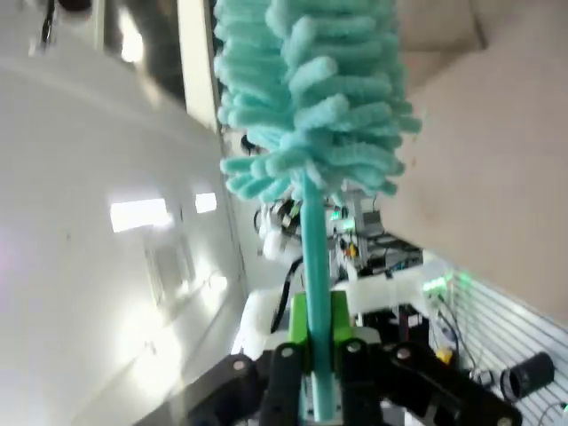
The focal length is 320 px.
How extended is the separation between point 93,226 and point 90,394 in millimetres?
1174

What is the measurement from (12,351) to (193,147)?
3.952 meters

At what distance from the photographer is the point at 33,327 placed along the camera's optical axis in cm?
131.5

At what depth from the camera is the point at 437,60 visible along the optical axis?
0.512m

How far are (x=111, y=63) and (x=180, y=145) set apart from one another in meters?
1.682

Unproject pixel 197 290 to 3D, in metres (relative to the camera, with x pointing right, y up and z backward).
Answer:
(-0.964, -0.845, -3.795)

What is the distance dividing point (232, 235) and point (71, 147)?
4.185m

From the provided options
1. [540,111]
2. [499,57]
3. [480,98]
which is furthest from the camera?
[480,98]

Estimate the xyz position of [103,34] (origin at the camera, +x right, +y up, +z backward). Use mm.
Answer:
(-2419, 2616, -3511)

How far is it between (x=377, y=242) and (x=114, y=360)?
2.226 m

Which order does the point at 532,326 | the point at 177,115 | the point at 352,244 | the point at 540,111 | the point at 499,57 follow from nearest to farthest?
the point at 540,111 → the point at 499,57 → the point at 532,326 → the point at 352,244 → the point at 177,115

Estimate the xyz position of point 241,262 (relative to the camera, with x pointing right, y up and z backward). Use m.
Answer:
(-0.679, -0.799, -6.246)

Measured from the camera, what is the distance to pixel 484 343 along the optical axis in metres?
0.694

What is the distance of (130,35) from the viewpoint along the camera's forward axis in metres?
4.313

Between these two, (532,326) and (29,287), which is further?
(29,287)

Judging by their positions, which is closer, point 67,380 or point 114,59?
point 67,380

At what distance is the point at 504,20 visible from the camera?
0.290 meters

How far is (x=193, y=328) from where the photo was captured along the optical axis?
3.396m

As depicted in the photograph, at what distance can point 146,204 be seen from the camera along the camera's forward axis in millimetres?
2972

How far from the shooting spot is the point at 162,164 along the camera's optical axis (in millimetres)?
3474

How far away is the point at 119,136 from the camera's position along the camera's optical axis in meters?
2.621

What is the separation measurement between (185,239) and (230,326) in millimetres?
1739

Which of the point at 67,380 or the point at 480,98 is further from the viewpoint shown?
the point at 67,380
